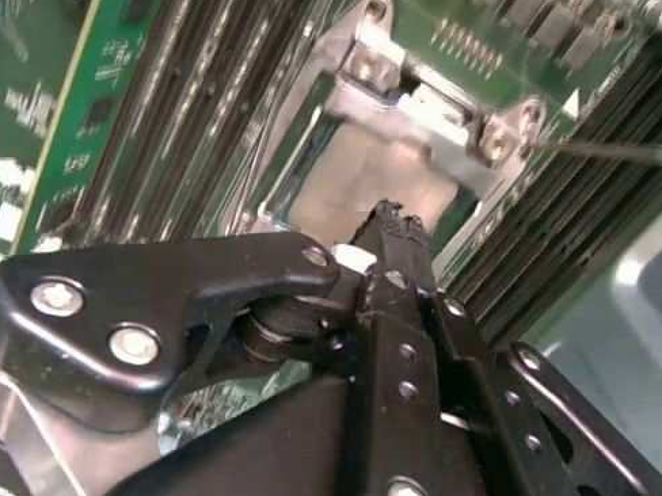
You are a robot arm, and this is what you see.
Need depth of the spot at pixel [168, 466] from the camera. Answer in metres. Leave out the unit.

0.060

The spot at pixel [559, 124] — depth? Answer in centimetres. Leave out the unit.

16.4

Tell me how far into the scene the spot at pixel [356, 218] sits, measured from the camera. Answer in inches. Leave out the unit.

6.8

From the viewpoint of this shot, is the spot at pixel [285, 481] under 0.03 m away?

no

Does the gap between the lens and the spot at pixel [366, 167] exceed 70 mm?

yes

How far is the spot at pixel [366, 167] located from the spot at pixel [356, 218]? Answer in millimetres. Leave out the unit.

18

